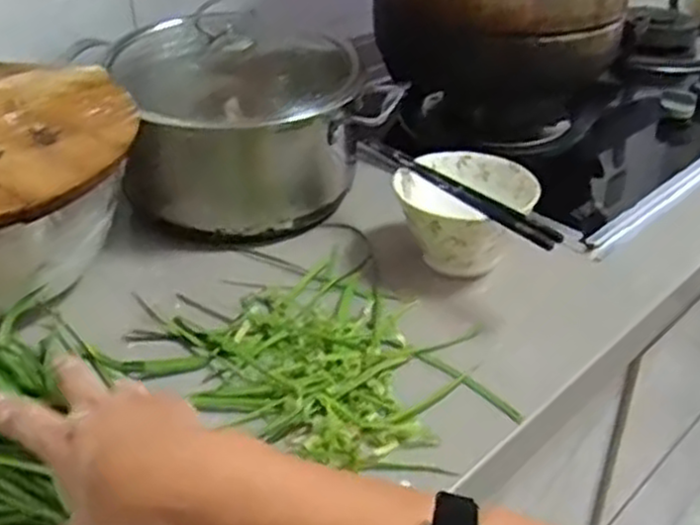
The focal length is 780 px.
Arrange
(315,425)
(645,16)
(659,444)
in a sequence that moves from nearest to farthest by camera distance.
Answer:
(315,425) < (645,16) < (659,444)

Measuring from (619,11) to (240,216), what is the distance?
47.3cm

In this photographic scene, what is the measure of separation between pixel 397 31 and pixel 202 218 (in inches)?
13.46

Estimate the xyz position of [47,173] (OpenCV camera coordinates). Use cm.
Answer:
(-20.6, -6.0, 54.9)

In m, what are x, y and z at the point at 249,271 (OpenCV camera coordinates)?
(-0.088, 0.008, 0.696)

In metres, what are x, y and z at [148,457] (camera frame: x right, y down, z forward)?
(-0.094, 0.091, 0.372)

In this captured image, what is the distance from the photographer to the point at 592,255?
706 millimetres

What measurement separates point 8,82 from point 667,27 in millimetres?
944

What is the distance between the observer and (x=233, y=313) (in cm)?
65.4

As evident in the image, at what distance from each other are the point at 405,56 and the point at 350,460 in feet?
1.83

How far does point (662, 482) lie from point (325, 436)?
113.6cm

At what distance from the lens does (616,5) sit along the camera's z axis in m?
0.82

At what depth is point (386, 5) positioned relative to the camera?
878 millimetres

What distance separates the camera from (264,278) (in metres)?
0.69

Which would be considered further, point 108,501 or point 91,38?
point 91,38

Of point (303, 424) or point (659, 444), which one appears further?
point (659, 444)

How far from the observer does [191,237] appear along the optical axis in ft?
2.39

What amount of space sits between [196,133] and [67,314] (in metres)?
0.18

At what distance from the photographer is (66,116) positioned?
62.4 centimetres

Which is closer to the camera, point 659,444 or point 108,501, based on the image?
point 108,501

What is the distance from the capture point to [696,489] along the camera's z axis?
56.64 inches

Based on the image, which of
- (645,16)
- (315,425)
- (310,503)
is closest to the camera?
(310,503)

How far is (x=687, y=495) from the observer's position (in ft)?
4.67
